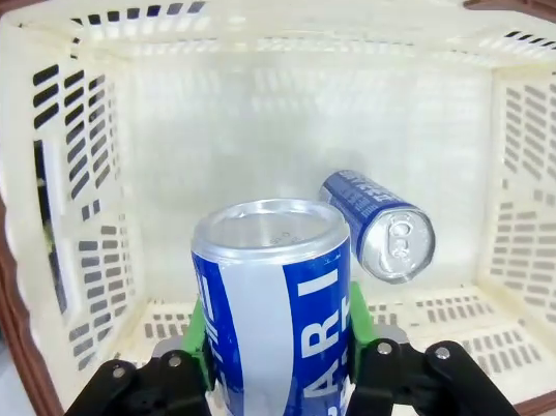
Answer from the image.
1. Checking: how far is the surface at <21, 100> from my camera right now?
Approximately 150 mm.
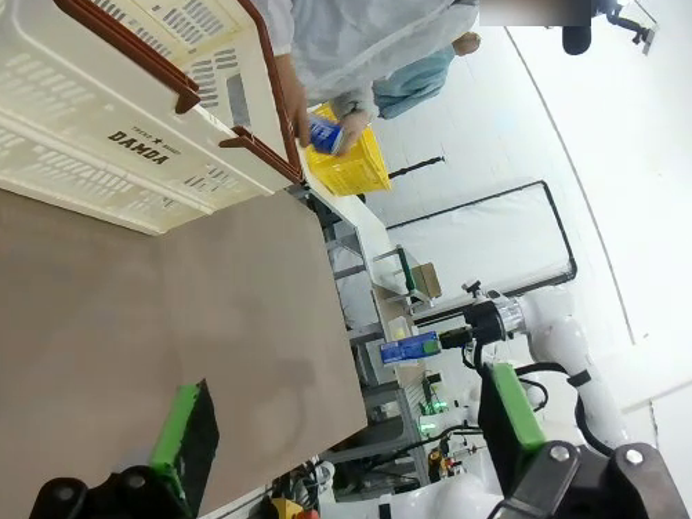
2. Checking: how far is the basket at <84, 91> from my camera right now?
Approximately 295 mm.
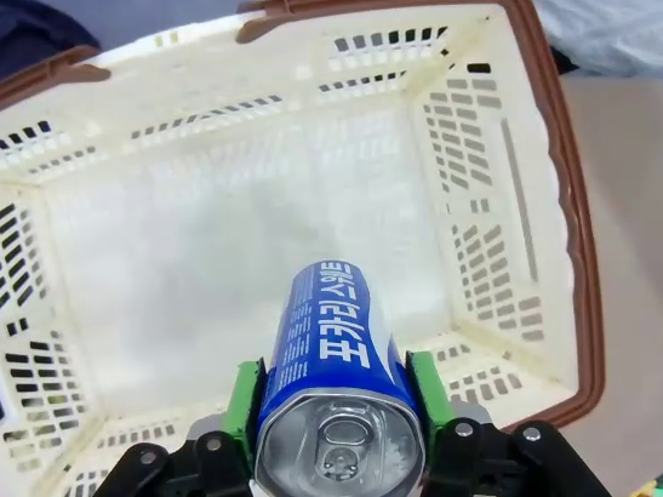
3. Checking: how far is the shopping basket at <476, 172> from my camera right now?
Approximately 309 mm.
